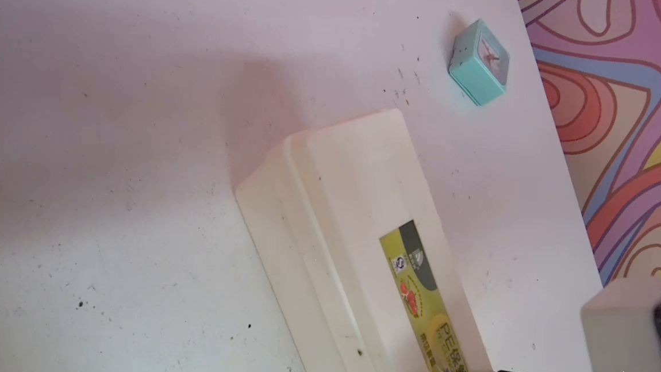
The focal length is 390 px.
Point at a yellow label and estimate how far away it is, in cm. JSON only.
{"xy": [403, 248], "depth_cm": 21.6}
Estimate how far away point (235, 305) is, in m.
0.24
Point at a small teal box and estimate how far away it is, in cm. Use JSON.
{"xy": [480, 57], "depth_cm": 39.6}
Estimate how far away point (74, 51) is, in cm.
21.6
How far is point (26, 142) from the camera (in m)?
0.20
